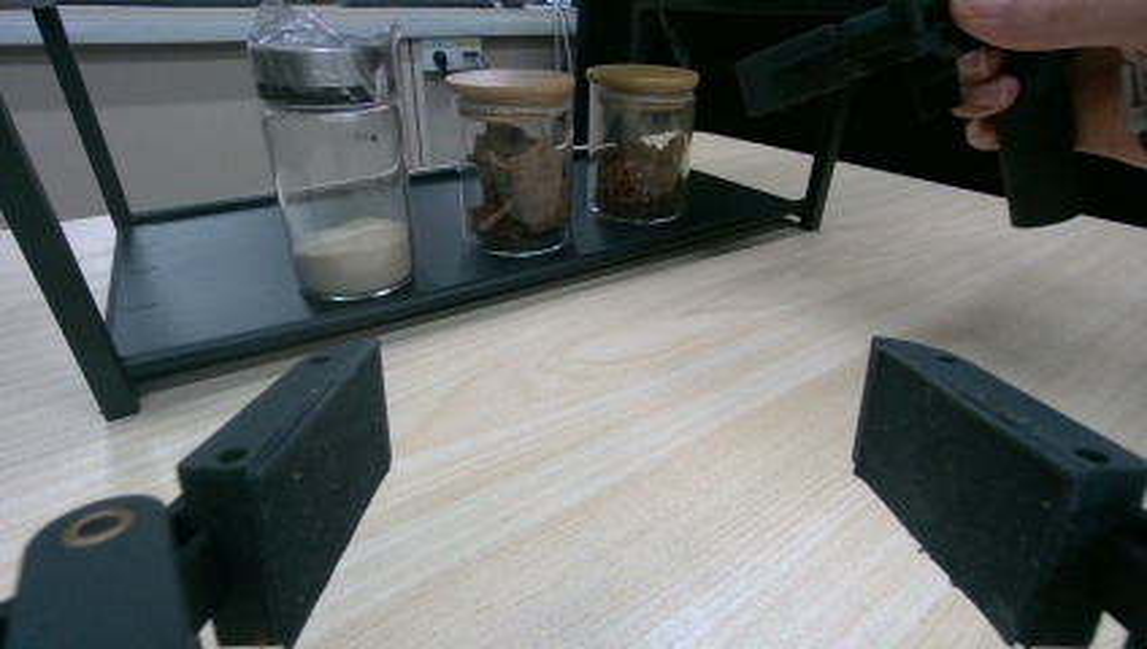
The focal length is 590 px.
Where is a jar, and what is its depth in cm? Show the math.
Location: (642, 101)
Edge pixels: (588, 144), (688, 144)
Apparent span = 688 - 588 = 100 px
Real span ≈ 6.1 cm
Depth = focal length × real span / apparent span = 590 × 6.1 / 100 = 36.0 cm
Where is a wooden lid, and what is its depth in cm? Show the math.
Location: (490, 87)
Edge pixels: (450, 87), (572, 87)
Apparent span = 572 - 450 = 122 px
Real span ≈ 6.0 cm
Depth = focal length × real span / apparent span = 590 × 6.0 / 122 = 29.0 cm
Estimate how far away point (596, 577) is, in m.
0.154
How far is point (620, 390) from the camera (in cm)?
22.9
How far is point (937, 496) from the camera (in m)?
0.074
